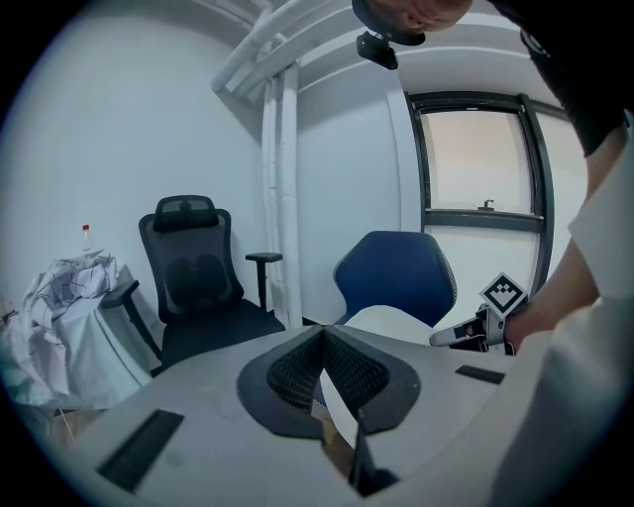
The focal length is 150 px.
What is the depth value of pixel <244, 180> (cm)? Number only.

98.2

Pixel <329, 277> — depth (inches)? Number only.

38.0

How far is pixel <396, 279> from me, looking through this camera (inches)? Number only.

19.6

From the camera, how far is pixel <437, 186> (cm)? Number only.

77.2

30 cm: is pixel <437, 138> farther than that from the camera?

yes

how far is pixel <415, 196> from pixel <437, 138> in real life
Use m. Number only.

0.599

